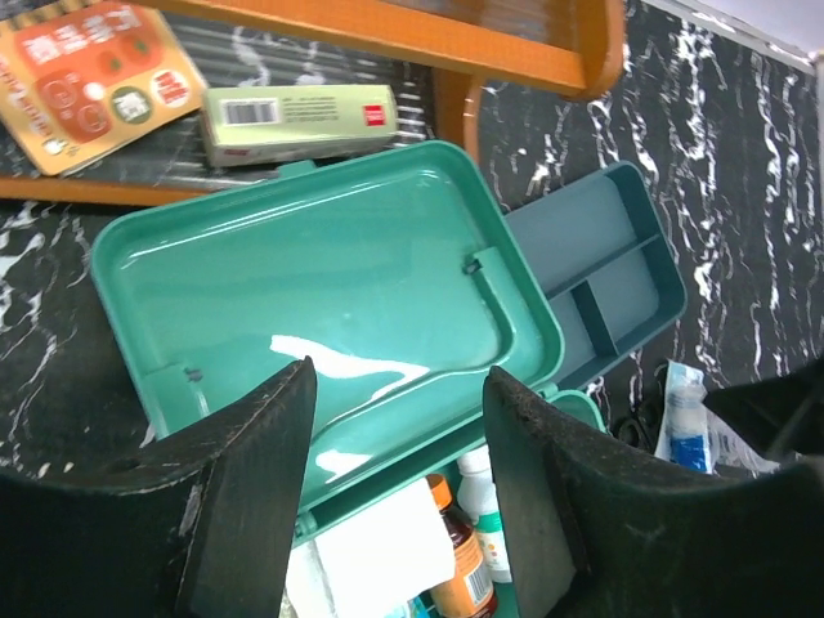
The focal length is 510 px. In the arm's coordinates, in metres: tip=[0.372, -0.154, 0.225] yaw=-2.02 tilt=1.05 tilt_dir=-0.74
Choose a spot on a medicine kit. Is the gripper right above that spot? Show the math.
Medicine kit: pixel (323, 296)
Going straight down, the gripper lands at: (264, 372)
Offset right in the picture ≈ 0.017 m
Offset up in the picture ≈ 0.041 m
Picture right, in the arm's axes = (cos(yaw), sin(yaw)) = (cos(-2.02), sin(-2.02)) = (-0.434, -0.901)
Picture up, in the arm's axes = (-sin(yaw), cos(yaw)) = (0.901, -0.434)
Move = offset right × picture right + offset up × picture up = 0.017 × (-0.434, -0.901) + 0.041 × (0.901, -0.434) = (0.030, -0.033) m
Goal = tip + move = (0.372, -0.154) + (0.030, -0.033) = (0.402, -0.187) m
Length of the move = √(0.030² + (-0.033)²) = 0.045 m
Lined up (within 0.02 m)? 0.045 ≥ 0.02, so no
